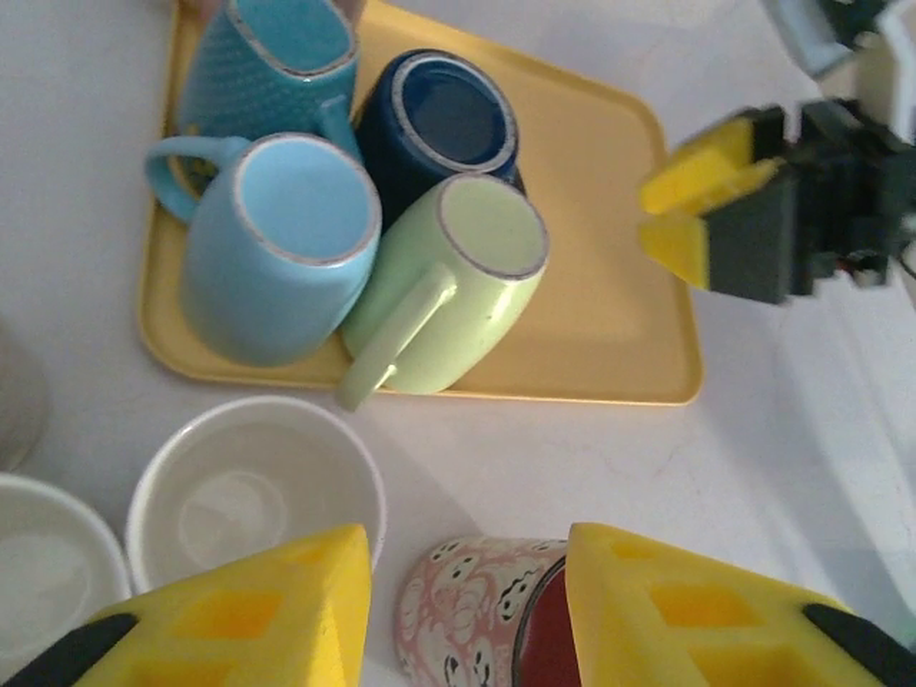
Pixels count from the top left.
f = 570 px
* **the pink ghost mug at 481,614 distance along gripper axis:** 83 millimetres
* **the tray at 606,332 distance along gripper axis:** 302 millimetres
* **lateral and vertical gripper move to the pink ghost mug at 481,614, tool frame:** 7 millimetres right, then 119 millimetres down
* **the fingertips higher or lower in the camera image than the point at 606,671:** Higher
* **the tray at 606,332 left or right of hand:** Right
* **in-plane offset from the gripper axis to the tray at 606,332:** 103 millimetres right, then 98 millimetres down
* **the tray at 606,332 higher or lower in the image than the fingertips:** Higher
